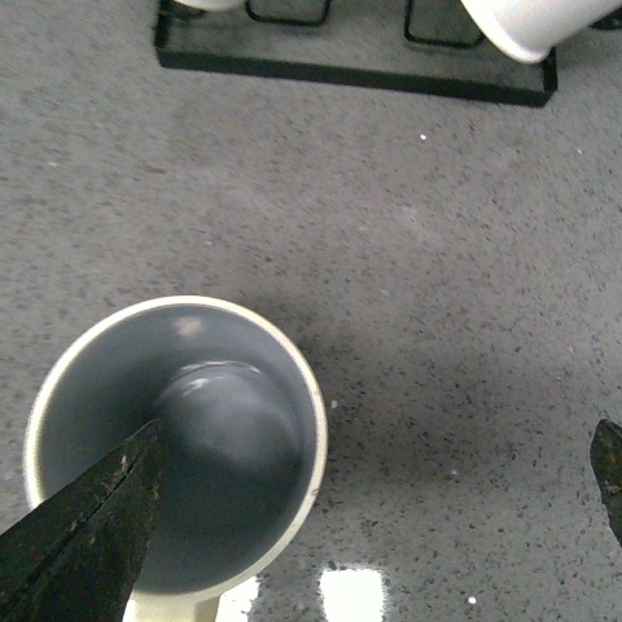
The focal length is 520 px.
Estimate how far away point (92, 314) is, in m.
0.243
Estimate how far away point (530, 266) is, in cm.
27.1
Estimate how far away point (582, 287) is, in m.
0.270
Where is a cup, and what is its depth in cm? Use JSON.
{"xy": [201, 363], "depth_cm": 22.6}
